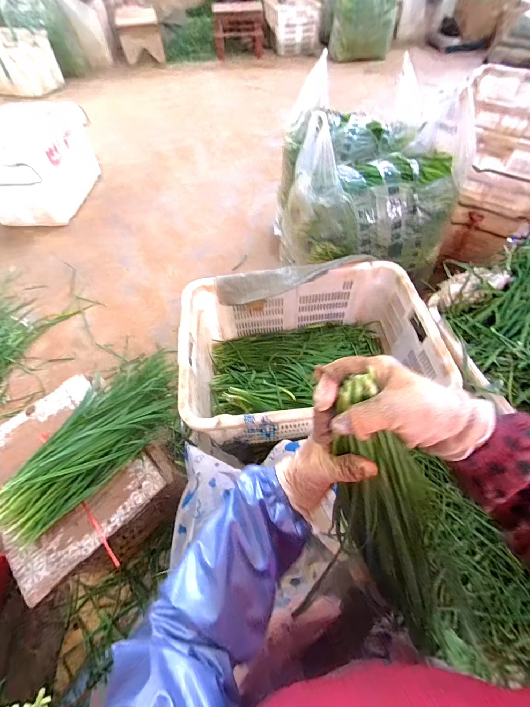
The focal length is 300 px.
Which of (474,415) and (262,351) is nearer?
(474,415)

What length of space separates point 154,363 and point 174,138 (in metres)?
1.835

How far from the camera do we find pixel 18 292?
1.302 meters

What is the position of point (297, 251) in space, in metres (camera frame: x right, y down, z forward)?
(0.109, -0.339, 0.997)

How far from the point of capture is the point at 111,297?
129.1 cm

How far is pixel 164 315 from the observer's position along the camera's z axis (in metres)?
1.282

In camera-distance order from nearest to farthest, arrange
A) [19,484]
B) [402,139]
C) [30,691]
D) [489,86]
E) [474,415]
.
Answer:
[474,415]
[19,484]
[30,691]
[402,139]
[489,86]

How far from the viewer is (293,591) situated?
1.380 ft

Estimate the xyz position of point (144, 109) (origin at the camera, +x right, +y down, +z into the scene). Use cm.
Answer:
(-84.1, -169.8, 209.1)

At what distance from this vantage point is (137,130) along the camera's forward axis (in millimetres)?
1947

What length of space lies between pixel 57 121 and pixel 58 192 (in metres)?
0.359

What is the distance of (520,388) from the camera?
687 mm

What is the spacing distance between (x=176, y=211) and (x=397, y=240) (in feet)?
3.876

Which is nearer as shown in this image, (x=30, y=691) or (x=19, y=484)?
(x=19, y=484)

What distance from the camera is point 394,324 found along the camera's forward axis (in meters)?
0.930

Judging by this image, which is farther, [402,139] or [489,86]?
[489,86]

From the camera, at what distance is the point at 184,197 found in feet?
5.408

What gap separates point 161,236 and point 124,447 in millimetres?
1169

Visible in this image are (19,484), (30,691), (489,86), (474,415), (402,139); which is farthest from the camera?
(489,86)

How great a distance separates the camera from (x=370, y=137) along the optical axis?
1.056m

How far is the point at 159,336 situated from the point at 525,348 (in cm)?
114.0

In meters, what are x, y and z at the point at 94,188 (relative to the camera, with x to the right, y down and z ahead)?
(-0.948, -0.915, 1.657)

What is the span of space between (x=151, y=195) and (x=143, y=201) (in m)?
0.063
